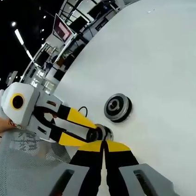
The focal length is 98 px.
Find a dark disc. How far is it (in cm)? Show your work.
Location: (117, 107)
Edges: (110, 119), (125, 96)
Apparent size = √((125 - 110)² + (119 - 96)²) = 27 px
Actual size ≈ 4.1 cm
Distance from the camera = focal length · actual size / apparent size = 98 · 4.1 / 27 = 14.9 cm
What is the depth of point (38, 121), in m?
0.141
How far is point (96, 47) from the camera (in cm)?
43.1
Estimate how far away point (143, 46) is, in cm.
19.9
